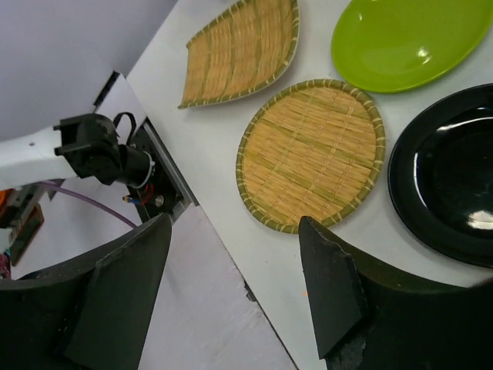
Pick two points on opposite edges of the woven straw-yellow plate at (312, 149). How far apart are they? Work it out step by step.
True size ≈ 17.3 cm
Edge pixels: (236, 171), (384, 139)
Size in the image = √((384 − 236)² + (171 − 139)²) = 151 px
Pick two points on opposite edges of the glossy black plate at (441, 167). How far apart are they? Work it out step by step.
True size ≈ 13.1 cm
Edge pixels: (440, 100), (440, 251)
Size in the image = 251 − 100 = 151 px
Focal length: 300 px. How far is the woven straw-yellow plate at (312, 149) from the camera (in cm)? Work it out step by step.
Distance from the camera = focal length × true size ÷ size in the image = 300 × 17.3 ÷ 151 = 34.4 cm
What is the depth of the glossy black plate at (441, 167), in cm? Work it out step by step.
Distance from the camera = focal length × true size ÷ size in the image = 300 × 13.1 ÷ 151 = 26.0 cm
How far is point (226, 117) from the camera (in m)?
0.445
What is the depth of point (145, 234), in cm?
11.6
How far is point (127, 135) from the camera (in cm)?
59.6
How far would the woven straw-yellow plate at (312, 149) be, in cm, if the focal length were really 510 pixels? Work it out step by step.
Distance from the camera = focal length × true size ÷ size in the image = 510 × 17.3 ÷ 151 = 58.4 cm
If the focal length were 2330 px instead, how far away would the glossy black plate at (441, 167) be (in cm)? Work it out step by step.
Distance from the camera = focal length × true size ÷ size in the image = 2330 × 13.1 ÷ 151 = 202.1 cm
